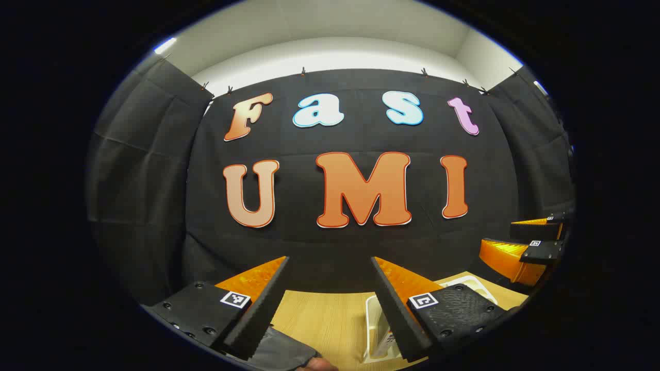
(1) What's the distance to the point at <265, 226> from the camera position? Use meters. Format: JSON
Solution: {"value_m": 0.659}
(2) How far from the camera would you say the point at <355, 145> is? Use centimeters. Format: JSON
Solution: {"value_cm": 67.1}
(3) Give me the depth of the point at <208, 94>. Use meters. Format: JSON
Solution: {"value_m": 0.827}
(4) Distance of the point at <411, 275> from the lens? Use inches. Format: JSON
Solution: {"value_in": 4.0}
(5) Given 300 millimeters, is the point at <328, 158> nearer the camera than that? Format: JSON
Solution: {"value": false}
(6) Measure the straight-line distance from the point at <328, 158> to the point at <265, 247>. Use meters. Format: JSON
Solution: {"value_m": 0.513}
